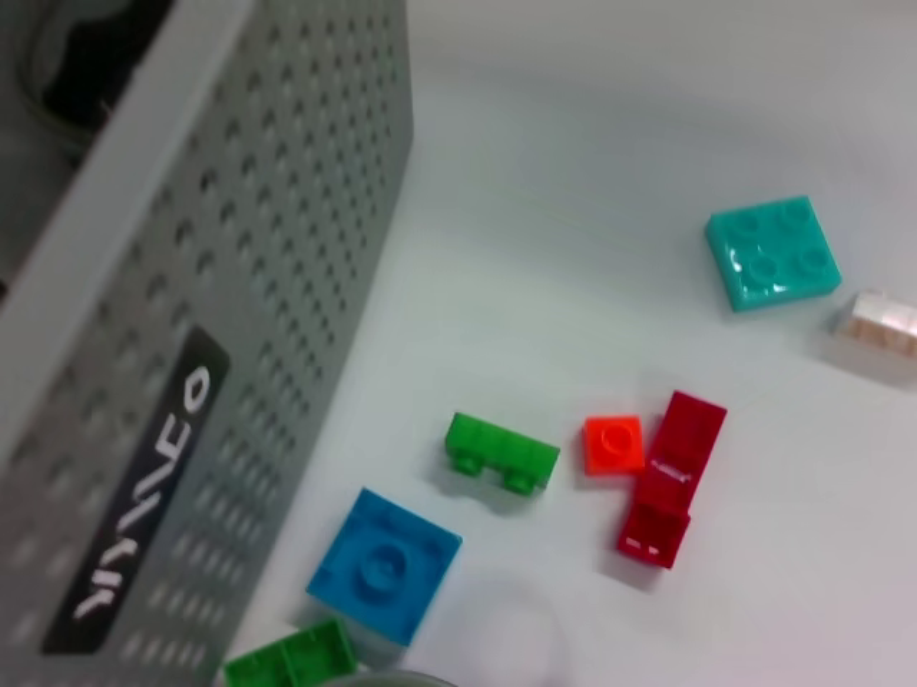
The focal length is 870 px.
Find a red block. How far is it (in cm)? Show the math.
Pixel: (651, 536)
Opposite edges: (641, 562), (662, 507)
Size in the image = sqrt((662 - 641)^2 + (562 - 507)^2) = 59 px
Physical size: about 1.6 cm
Depth = focal length * physical size / size in the image = 870 * 1.6 / 59 = 23.6 cm
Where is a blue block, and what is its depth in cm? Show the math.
Pixel: (380, 573)
Opposite edges: (355, 620), (411, 512)
Size in the image = sqrt((411 - 355)^2 + (620 - 512)^2) = 122 px
Physical size: about 3.2 cm
Depth = focal length * physical size / size in the image = 870 * 3.2 / 122 = 22.8 cm
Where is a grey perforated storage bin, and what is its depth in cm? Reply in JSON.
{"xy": [179, 315], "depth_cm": 14.5}
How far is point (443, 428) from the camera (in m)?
0.264
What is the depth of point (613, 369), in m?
0.270
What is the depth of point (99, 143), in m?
0.114
